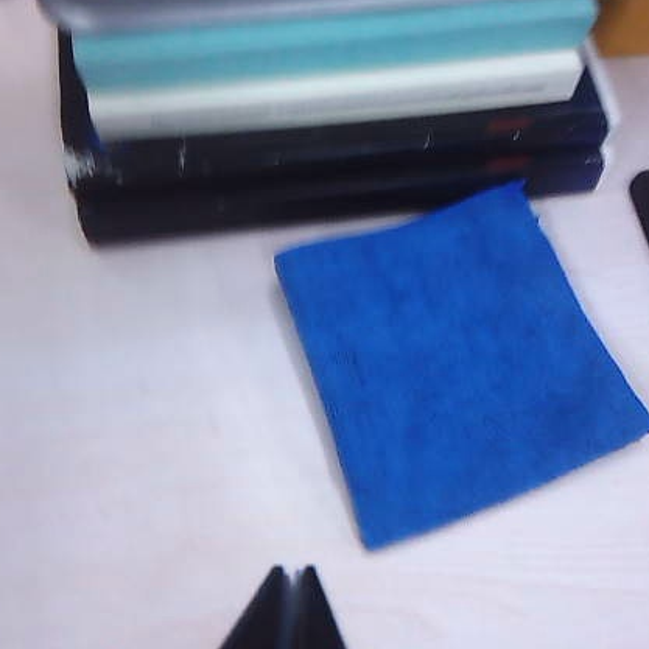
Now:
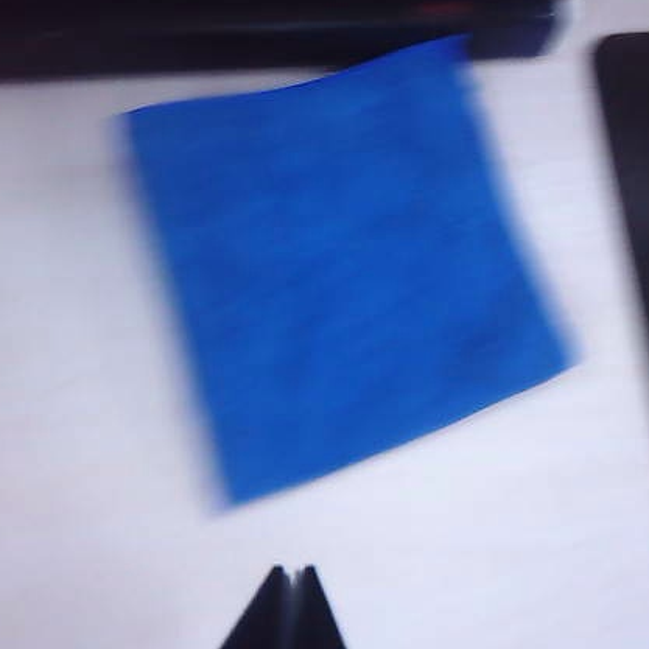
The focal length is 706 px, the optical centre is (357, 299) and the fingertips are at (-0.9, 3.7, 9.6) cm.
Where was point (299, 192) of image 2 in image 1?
[410, 302]
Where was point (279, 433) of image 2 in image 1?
[407, 487]
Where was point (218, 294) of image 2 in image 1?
[354, 381]
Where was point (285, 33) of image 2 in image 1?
[394, 189]
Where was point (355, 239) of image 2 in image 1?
[456, 335]
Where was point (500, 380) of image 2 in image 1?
[586, 443]
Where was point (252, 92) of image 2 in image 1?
[372, 232]
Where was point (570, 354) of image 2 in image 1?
[644, 421]
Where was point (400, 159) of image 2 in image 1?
[486, 274]
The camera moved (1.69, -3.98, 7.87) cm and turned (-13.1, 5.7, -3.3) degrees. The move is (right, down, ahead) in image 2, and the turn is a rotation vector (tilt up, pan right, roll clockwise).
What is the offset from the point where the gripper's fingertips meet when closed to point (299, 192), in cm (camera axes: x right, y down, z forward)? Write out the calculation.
Same point in image 1: (410, 302)
Lens distortion: small
Without the rotation = (410, 302) rotated by (13.1, -5.7, 3.3) degrees = (344, 139)
Parallax in y = 139 - 192 = -53 px
Pixels from centre = 139 - 299 = -160 px
Depth = (focal length · move down - pixels from centre · move ahead) / parallax = (706 · (-3.98) - (-160) · 7.87) / (-53) = (-2809.88 - (-1259.2)) / (-53) = -1550.68 / (-53) = 29.3 cm
Right of the camera = (x - centre x) · depth / focal length = (299 - 357) · 29.3 / 706 = -2.4 cm
Down from the camera = (y - centre y) · depth / focal length = (192 - 299) · 29.3 / 706 = -4.4 cm
Offset = (right, down, depth) - fingertips = (-2.4, -4.4, 29.3) - (-0.9, 3.7, 9.6) = (-1.5, -8.1, 19.7) cm
Would the fingertips close on that exact spot? no
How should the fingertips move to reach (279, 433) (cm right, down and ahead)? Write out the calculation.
Same point in image 1: (407, 487)
Lens distortion: small
Without the rotation = (407, 487) rotated by (13.1, -5.7, 3.3) degrees = (330, 322)
Parallax in y = 322 - 433 = -111 px
Pixels from centre = 322 - 299 = 23 px
Depth = (focal length · move down - pixels from centre · move ahead) / parallax = (706 · (-3.98) - 23 · 7.87) / (-111) = (-2809.88 - 181.01) / (-111) = -2990.89 / (-111) = 26.9 cm
Right of the camera = (x - centre x) · depth / focal length = (279 - 357) · 26.9 / 706 = -3.0 cm
Down from the camera = (y - centre y) · depth / focal length = (433 - 299) · 26.9 / 706 = 5.1 cm
Offset = (right, down, depth) - fingertips = (-3.0, 5.1, 26.9) - (-0.9, 3.7, 9.6) = (-2.1, 1.4, 17.3) cm
Would the fingertips close on that exact spot? no
